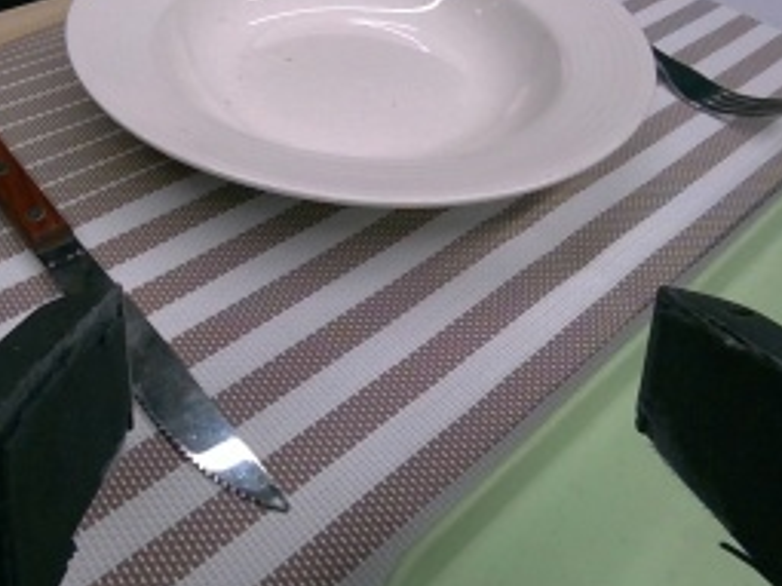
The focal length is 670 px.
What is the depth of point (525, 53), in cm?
26.1
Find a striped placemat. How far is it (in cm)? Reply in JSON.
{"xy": [378, 332], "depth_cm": 19.1}
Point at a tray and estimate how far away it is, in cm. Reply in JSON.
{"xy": [575, 559], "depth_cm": 14.9}
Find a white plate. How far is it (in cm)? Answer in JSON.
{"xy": [357, 56], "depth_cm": 27.4}
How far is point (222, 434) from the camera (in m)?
0.166
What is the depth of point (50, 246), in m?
0.202
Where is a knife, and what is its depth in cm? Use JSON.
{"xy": [176, 403], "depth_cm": 17.1}
